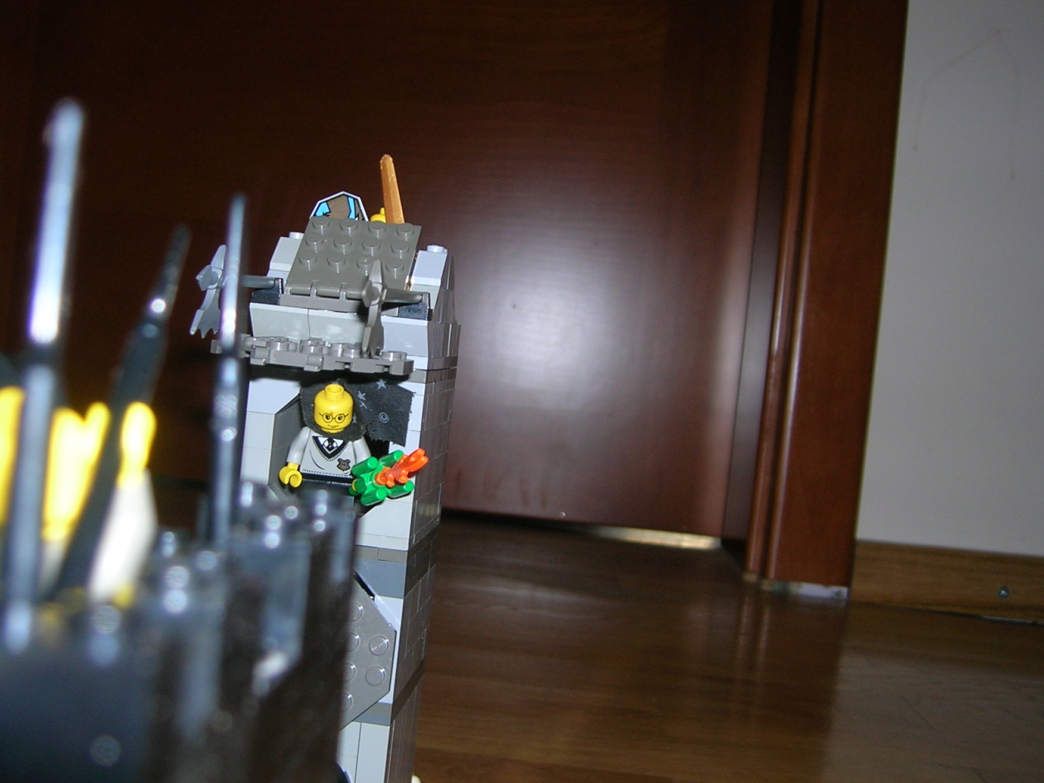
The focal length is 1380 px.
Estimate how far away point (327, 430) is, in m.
0.36
